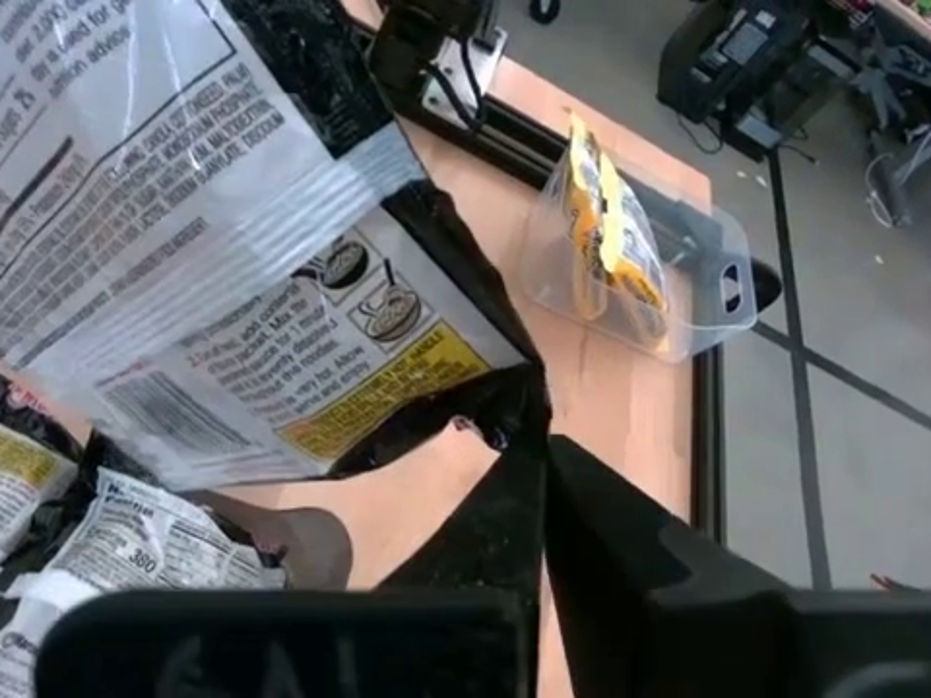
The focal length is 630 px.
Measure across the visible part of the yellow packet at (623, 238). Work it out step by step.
Actual span ≈ 17.1 cm
Opposite edges: (601, 154), (652, 345)
Span in pixels = √((652 − 601)² + (345 − 154)²) = 198 px
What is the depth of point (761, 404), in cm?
196.8
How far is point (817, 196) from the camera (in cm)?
287.6
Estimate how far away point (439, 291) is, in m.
0.098
